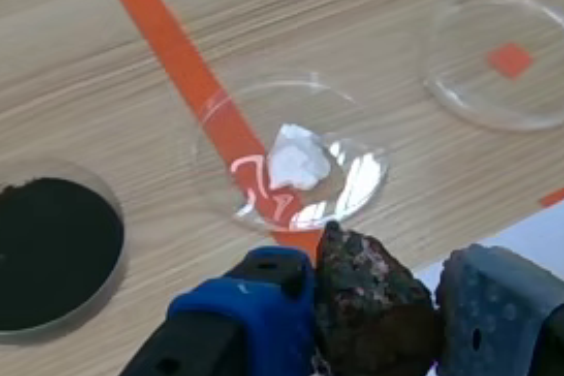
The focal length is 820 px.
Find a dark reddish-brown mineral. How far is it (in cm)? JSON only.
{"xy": [377, 321], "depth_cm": 13.6}
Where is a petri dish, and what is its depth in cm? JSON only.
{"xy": [507, 63], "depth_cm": 41.6}
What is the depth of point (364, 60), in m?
0.415
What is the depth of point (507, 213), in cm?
36.7
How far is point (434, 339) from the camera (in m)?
0.141
